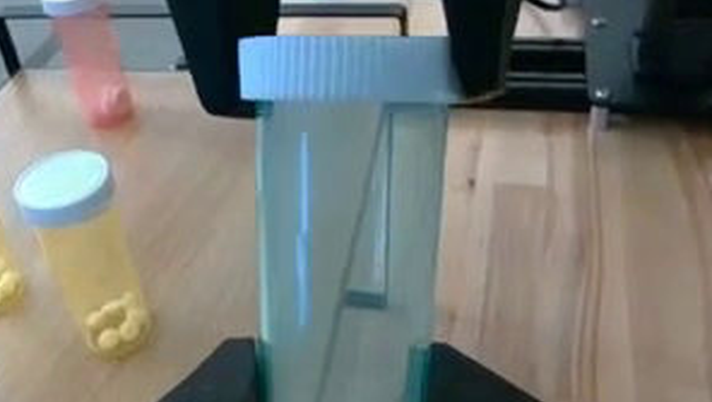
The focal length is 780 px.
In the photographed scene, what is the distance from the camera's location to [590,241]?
1.555 ft

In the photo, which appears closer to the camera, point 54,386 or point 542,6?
point 54,386

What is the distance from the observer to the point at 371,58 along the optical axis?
0.279 feet

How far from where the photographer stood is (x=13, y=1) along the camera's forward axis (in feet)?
9.46

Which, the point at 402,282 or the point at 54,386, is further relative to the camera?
the point at 54,386

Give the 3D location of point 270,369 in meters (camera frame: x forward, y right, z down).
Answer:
(0.094, -0.011, 0.021)

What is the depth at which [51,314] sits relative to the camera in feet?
0.82

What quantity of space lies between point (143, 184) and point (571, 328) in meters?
0.24

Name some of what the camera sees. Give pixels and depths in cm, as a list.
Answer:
- pink bottle (85, 46): 32.0 cm

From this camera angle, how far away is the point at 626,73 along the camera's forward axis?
0.57 metres

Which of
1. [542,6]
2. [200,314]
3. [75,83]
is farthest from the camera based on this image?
[542,6]

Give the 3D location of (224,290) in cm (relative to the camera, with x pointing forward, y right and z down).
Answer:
(25.4, -4.4, 3.0)

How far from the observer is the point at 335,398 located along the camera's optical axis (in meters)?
0.09

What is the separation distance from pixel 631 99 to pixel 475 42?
490 millimetres

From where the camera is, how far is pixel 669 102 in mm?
543

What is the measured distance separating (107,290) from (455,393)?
16.3 cm

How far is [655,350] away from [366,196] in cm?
36.0

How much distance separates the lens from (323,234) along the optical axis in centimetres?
9.0
